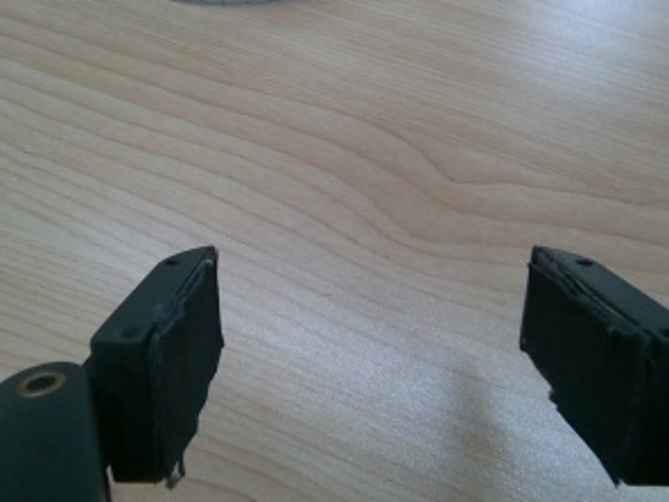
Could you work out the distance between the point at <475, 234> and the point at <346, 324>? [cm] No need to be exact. ~5 cm
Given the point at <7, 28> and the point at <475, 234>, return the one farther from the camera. The point at <7, 28>
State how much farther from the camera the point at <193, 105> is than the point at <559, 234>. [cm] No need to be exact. ~3 cm
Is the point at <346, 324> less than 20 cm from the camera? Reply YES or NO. YES
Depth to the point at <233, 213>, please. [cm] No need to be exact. ~16 cm
